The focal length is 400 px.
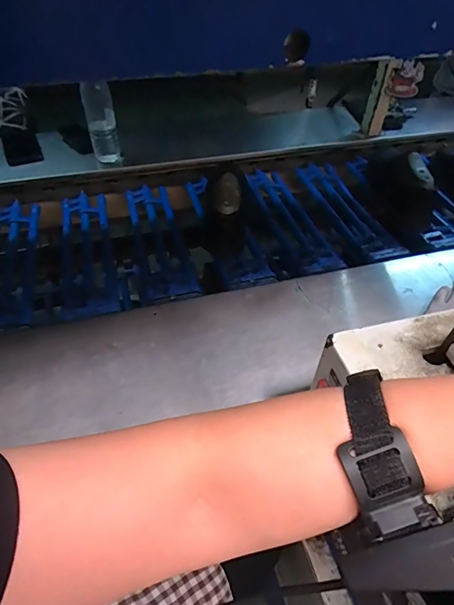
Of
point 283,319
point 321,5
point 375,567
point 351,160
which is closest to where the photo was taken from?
point 375,567

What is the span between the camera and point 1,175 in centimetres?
86.8

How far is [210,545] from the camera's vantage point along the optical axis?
0.23 meters

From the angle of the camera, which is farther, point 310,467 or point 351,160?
point 351,160

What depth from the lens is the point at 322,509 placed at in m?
0.21

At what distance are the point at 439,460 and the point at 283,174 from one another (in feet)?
3.16

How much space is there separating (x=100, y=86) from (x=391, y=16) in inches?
23.41

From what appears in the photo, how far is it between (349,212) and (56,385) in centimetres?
80.9

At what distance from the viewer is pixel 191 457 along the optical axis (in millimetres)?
223

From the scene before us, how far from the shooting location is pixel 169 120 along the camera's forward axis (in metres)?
1.08

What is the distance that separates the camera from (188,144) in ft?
3.82

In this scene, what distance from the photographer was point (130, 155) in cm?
97.0

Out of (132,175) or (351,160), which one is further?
(351,160)

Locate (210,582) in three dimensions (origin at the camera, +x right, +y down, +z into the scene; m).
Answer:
(-0.021, 0.357, 0.514)

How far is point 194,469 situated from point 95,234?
35.22 inches

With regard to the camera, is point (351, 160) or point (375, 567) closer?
point (375, 567)

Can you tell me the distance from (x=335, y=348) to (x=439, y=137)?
1037 mm

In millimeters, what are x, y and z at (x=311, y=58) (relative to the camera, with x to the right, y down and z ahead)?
(90, -259, 428)

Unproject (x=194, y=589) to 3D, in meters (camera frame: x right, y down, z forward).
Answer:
(-0.040, 0.356, 0.500)

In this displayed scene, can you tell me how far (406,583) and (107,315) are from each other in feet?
1.74

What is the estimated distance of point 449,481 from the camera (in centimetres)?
21.1

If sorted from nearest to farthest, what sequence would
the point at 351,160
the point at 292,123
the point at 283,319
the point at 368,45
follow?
1. the point at 368,45
2. the point at 283,319
3. the point at 351,160
4. the point at 292,123

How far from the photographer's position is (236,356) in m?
0.58
